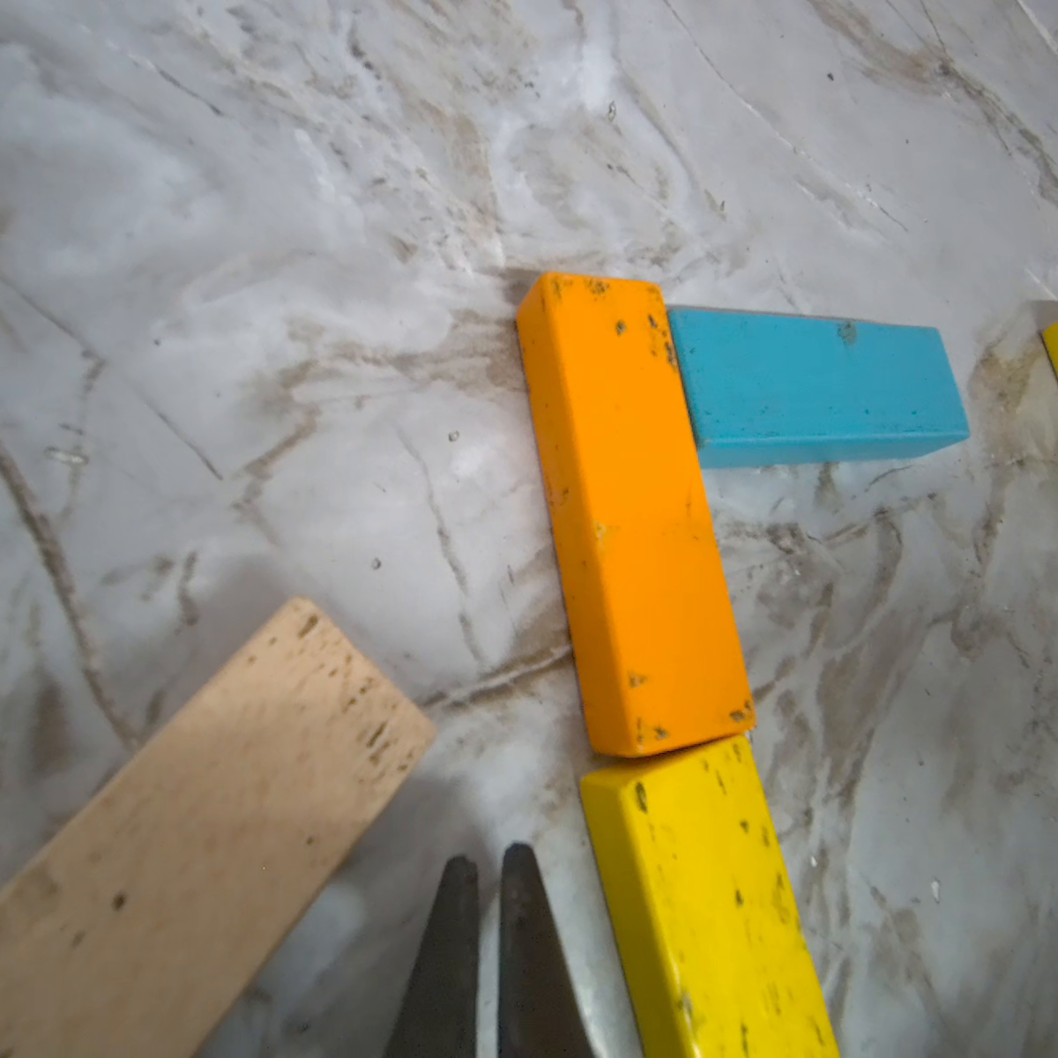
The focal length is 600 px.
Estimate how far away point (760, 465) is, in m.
0.145
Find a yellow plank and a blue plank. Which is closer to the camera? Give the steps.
Yellow plank: pixel (721, 979), depth ~ 9.6 cm
Blue plank: pixel (804, 391), depth ~ 13.4 cm
Depths: 9.6 < 13.4
Closer to the camera: yellow plank
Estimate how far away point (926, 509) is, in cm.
16.3
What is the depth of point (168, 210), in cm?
10.7
